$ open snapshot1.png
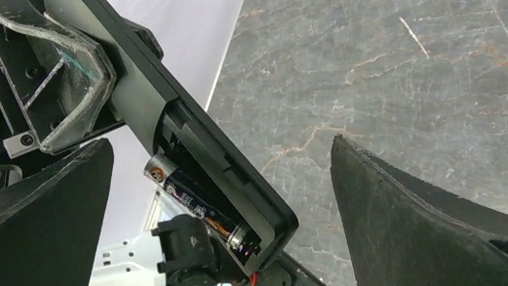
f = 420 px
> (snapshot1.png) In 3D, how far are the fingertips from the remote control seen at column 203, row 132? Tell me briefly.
Around 1.5 centimeters, I'd say.
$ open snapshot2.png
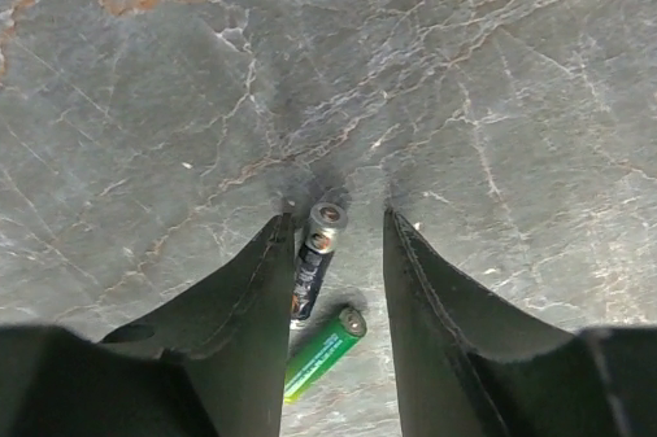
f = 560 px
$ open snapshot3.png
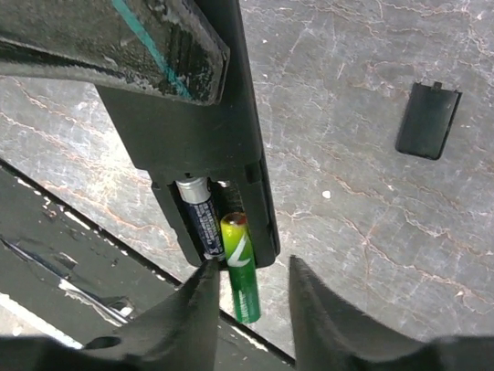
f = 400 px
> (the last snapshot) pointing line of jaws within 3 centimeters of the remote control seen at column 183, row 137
No.
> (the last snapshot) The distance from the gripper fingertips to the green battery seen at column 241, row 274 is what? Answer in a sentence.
I estimate 0.8 centimeters.
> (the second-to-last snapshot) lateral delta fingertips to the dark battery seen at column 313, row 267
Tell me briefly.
0.7 centimeters to the left, approximately.
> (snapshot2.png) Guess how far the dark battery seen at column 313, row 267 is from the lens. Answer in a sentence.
It's roughly 15.9 centimeters from the lens.
